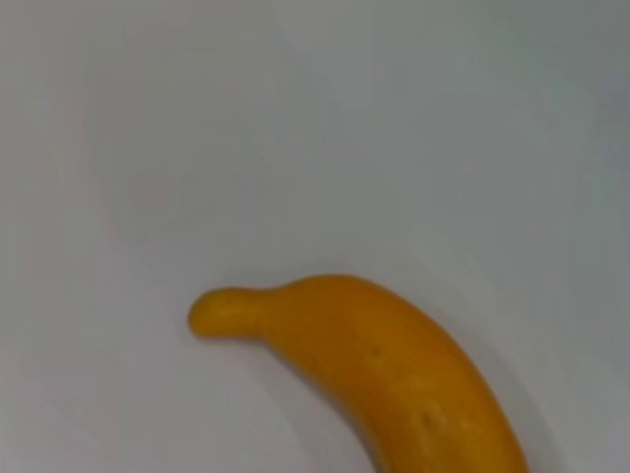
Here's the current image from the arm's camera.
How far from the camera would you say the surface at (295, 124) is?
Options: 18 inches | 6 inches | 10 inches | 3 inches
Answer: 10 inches
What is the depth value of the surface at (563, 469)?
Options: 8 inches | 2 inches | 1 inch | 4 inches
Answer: 8 inches
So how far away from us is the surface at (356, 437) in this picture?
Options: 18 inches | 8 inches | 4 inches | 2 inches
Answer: 8 inches
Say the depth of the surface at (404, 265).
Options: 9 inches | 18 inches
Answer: 9 inches
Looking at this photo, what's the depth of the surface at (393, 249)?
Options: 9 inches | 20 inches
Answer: 9 inches
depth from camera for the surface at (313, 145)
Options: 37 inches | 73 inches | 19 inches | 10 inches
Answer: 10 inches
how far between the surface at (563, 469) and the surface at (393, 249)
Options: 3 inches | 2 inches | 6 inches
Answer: 3 inches
